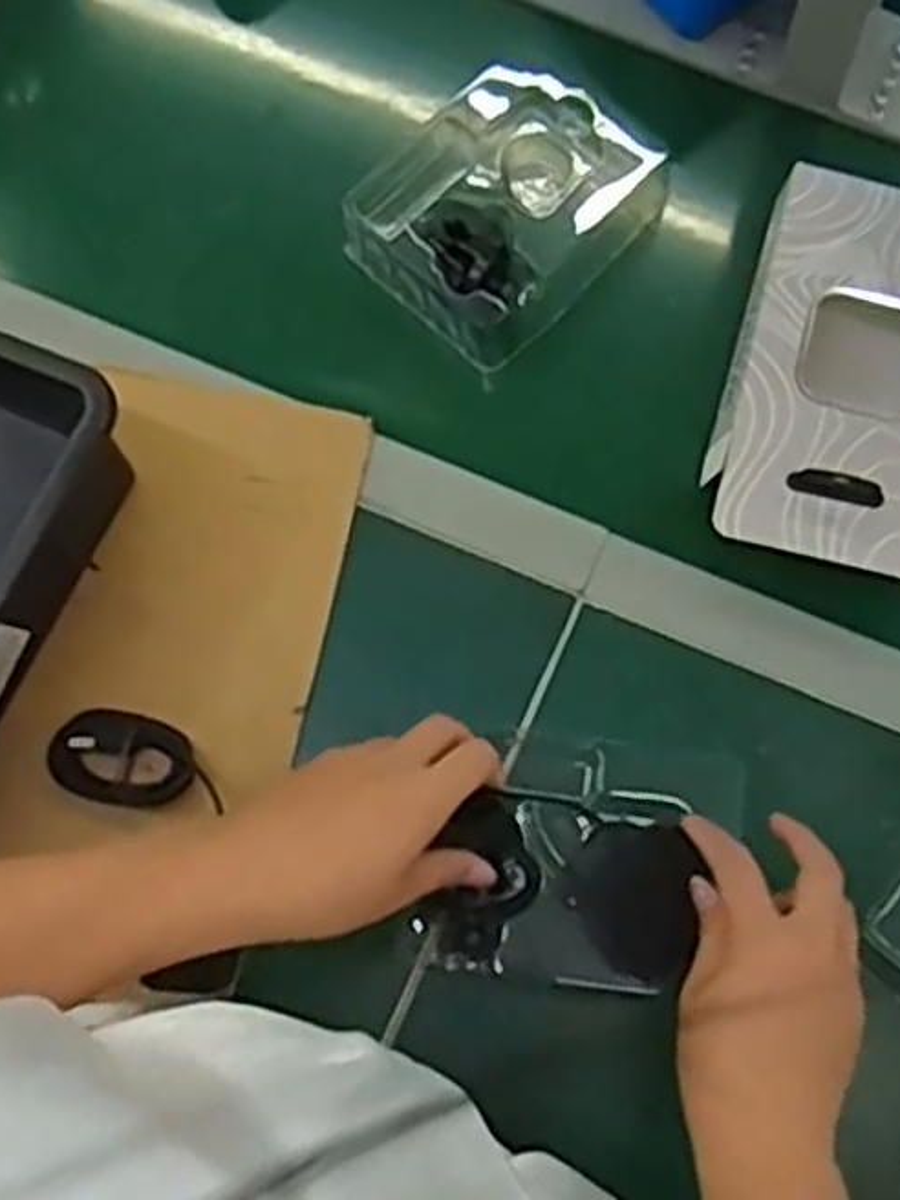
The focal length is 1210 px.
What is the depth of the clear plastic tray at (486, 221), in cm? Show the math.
Endpoints: (601, 104), (406, 309)
Physical span ≈ 16.4 cm
Span in pixels = √((601 − 406)² + (309 − 104)²) = 283 px
Depth = focal length × physical span ÷ span in pixels = 1210 × 16.4 ÷ 283 = 70.1 cm
